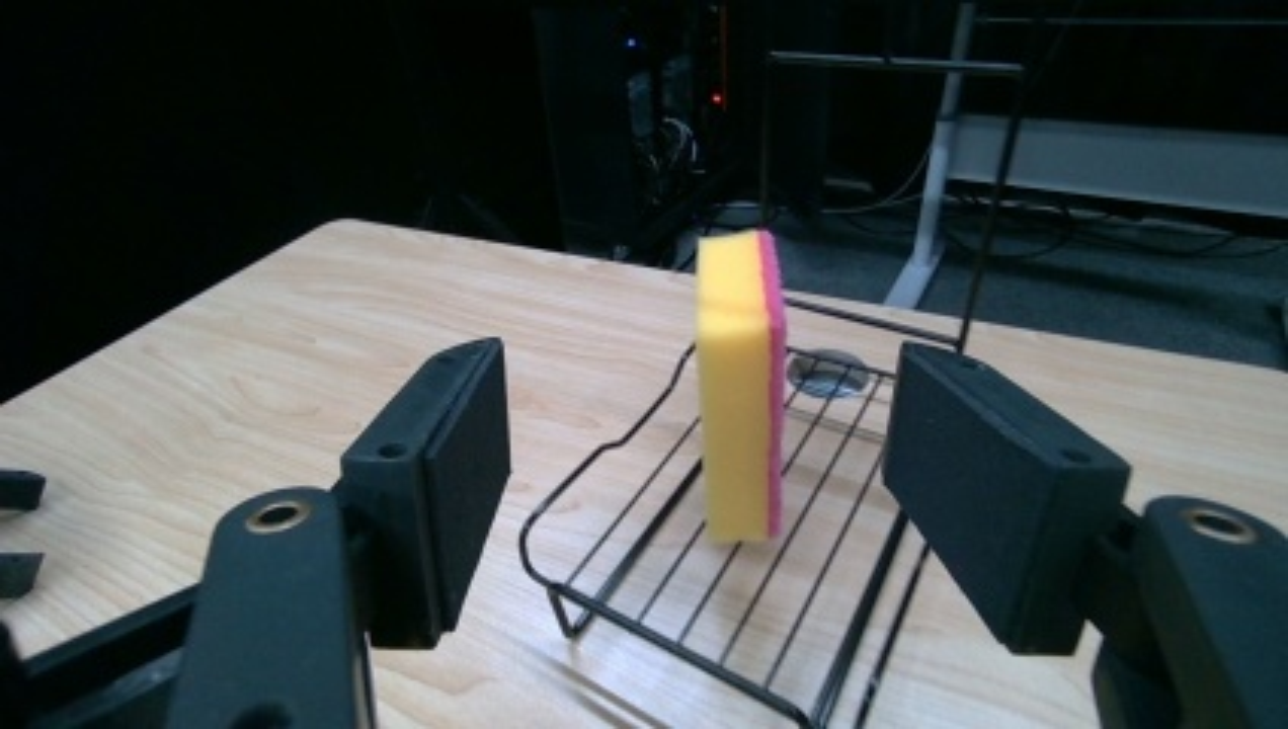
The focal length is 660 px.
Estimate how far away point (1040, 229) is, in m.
1.757
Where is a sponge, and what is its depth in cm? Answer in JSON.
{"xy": [739, 284], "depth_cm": 23.4}
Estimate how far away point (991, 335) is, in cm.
42.3
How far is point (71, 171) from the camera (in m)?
0.925
